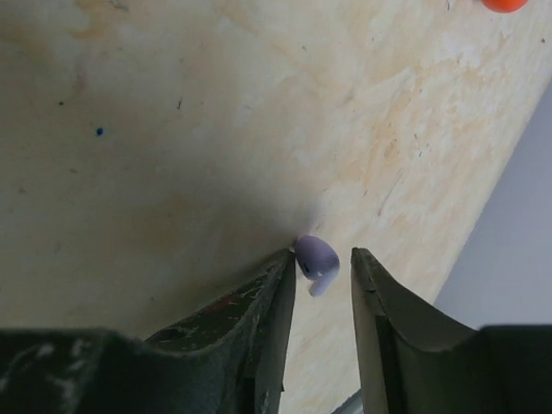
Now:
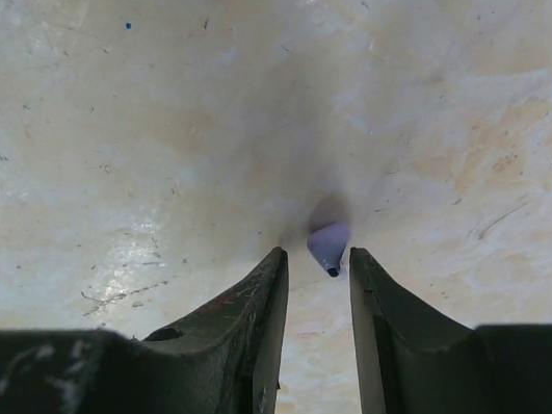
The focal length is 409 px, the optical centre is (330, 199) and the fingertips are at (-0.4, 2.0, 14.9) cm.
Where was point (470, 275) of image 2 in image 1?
[374, 248]
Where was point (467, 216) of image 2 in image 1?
[371, 202]
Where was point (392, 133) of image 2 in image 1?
[325, 154]
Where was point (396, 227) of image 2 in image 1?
[330, 234]
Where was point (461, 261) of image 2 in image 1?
[369, 240]
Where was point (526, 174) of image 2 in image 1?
[401, 151]
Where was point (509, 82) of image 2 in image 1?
[390, 84]
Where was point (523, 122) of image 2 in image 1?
[398, 112]
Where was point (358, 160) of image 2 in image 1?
[304, 189]
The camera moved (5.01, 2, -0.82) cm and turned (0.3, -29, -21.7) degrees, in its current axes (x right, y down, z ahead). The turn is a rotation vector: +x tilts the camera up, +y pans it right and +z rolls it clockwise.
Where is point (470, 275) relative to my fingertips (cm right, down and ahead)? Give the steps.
In image 1: (374, 248)
Lens distortion: small
With the camera's turn undone = (374, 248) rotated by (-0.3, 29, 21.7) degrees = (583, 320)
Shift in x = 583 - 470 = 113 px
Pixels from centre = 583 - 330 = 253 px
Depth = (focal length * move right - pixels from centre * move ahead) / shift = (409 * 5.01 - 253 * (-0.82)) / 113 = (2049.09 - (-207.46)) / 113 = 2256.55 / 113 = 20.0 cm
Right of the camera = (x - centre x) * depth / focal length = (470 - 330) * 20.0 / 409 = 6.8 cm
Down from the camera = (y - centre y) * depth / focal length = (275 - 199) * 20.0 / 409 = 3.7 cm
Offset = (right, down, depth) - fingertips = (6.8, 3.7, 20.0) - (-0.4, 2.0, 14.9) = (7.2, 1.7, 5.1) cm
Between the fingers? no
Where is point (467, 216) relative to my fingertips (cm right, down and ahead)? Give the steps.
In image 1: (371, 202)
Lens distortion: small
With the camera's turn undone = (371, 202) rotated by (-0.3, 29, 21.7) degrees = (601, 268)
Shift in x = 601 - 467 = 134 px
Pixels from centre = 601 - 330 = 271 px
Depth = (focal length * move right - pixels from centre * move ahead) / shift = (409 * 5.01 - 271 * (-0.82)) / 134 = (2049.09 - (-222.22)) / 134 = 2271.31 / 134 = 17.0 cm
Right of the camera = (x - centre x) * depth / focal length = (467 - 330) * 17.0 / 409 = 5.7 cm
Down from the camera = (y - centre y) * depth / focal length = (216 - 199) * 17.0 / 409 = 0.7 cm
Offset = (right, down, depth) - fingertips = (5.7, 0.7, 17.0) - (-0.4, 2.0, 14.9) = (6.1, -1.3, 2.1) cm
Between the fingers? no
